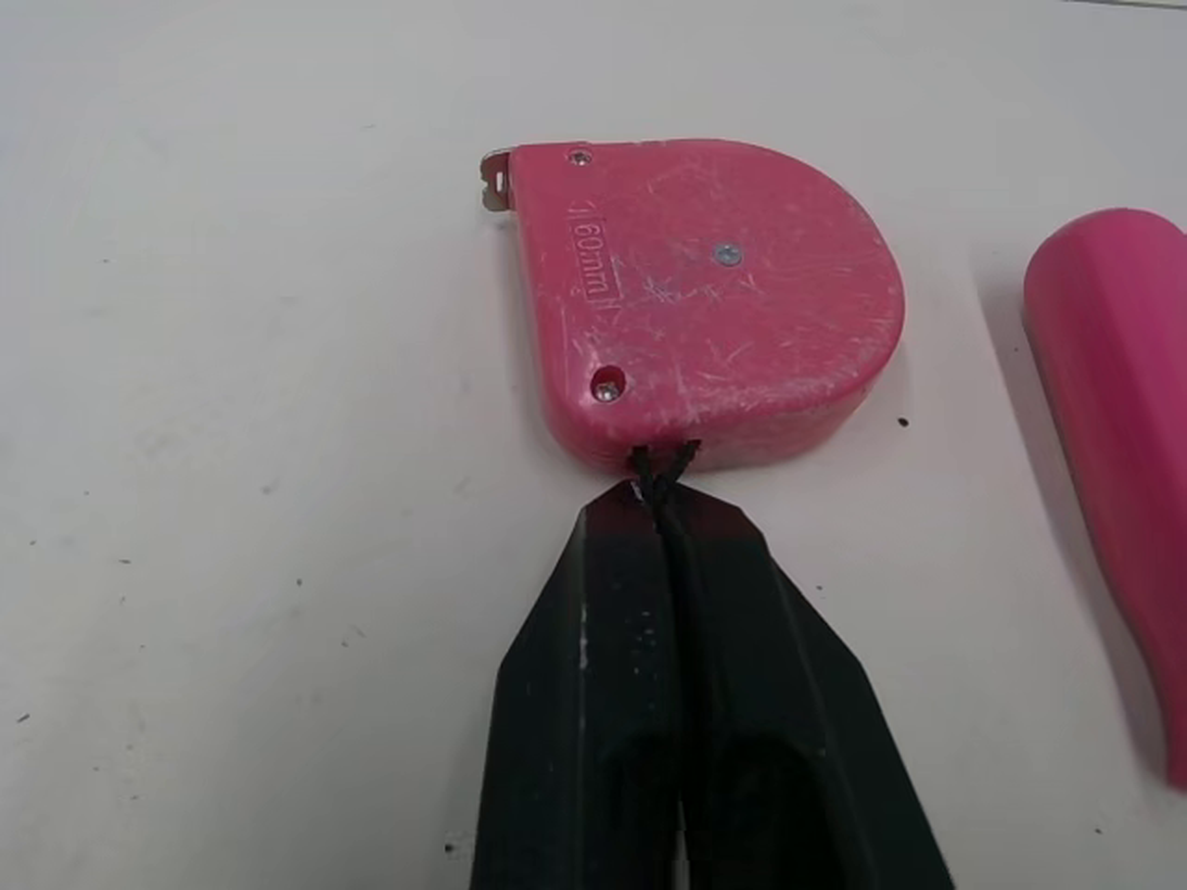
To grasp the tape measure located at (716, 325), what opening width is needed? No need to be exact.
Maybe 5 centimetres.
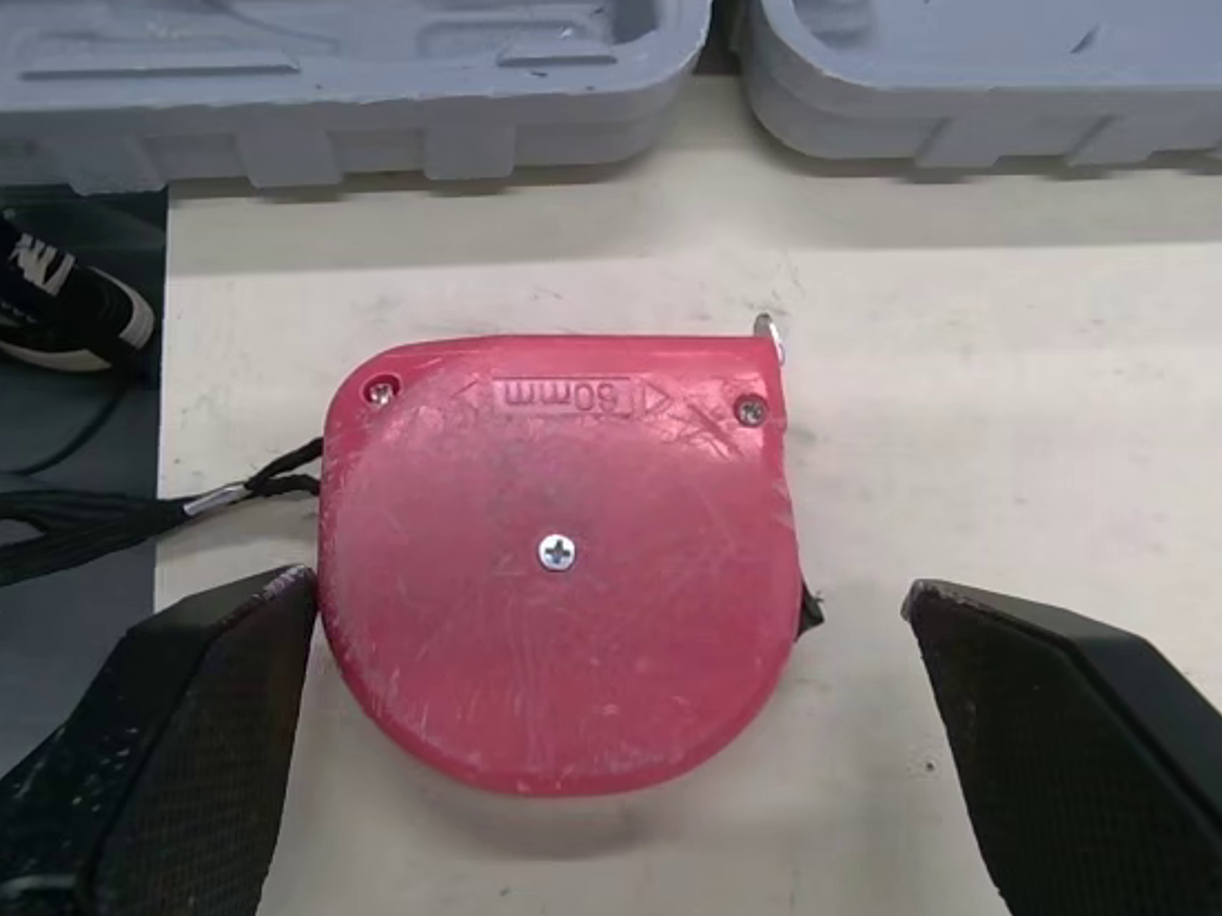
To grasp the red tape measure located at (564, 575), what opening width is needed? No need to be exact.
Maybe 5 centimetres.
